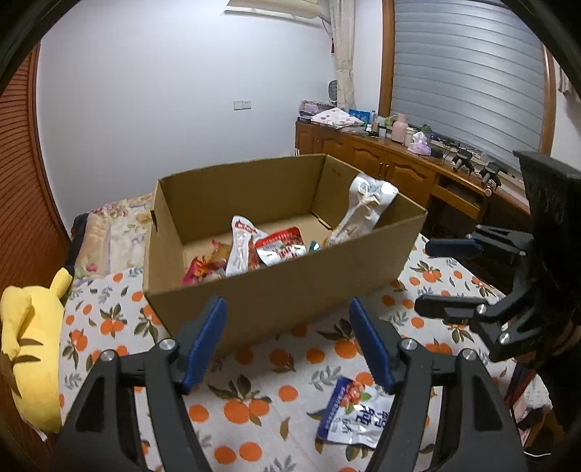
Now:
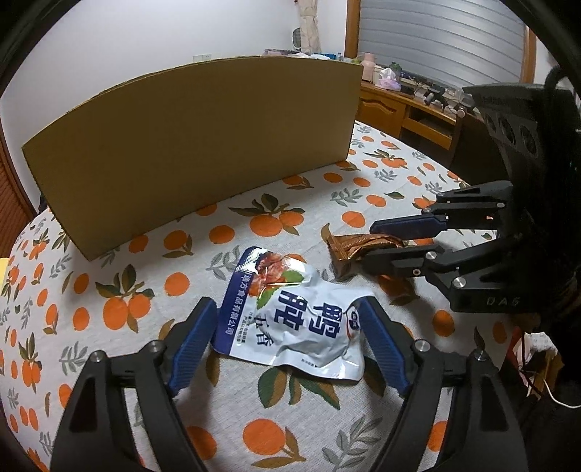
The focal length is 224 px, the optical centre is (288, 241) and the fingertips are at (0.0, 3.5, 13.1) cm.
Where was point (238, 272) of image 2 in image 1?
[334, 391]
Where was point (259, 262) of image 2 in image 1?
[346, 386]
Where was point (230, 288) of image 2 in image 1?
[329, 403]
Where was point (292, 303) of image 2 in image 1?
[366, 412]
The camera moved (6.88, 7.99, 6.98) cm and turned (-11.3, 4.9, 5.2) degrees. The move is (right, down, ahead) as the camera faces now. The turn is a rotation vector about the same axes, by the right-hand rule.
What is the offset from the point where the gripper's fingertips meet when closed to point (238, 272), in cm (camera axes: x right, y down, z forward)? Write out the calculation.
Match in image 1: (334, 391)
Lens distortion: too large to triangulate
Depth by eye ~ 12.2 cm
Right of the camera = (x - centre x) * depth / focal length = (238 - 288) * 12.2 / 224 = -2.7 cm
Down from the camera = (y - centre y) * depth / focal length = (272 - 241) * 12.2 / 224 = 1.7 cm
Offset = (right, down, depth) - fingertips = (-2.7, 1.7, 12.2) - (0.0, 3.5, 13.1) = (-2.7, -1.8, -0.9) cm
If I closed now, would that point be between the fingertips? no
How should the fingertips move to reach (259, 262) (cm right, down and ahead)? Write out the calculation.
Match in image 1: (346, 386)
Lens distortion: too large to triangulate
Depth by eye ~ 12.6 cm
Right of the camera = (x - centre x) * depth / focal length = (259 - 288) * 12.6 / 224 = -1.6 cm
Down from the camera = (y - centre y) * depth / focal length = (262 - 241) * 12.6 / 224 = 1.2 cm
Offset = (right, down, depth) - fingertips = (-1.6, 1.2, 12.6) - (0.0, 3.5, 13.1) = (-1.6, -2.3, -0.5) cm
If I closed now, would that point be between the fingertips? no
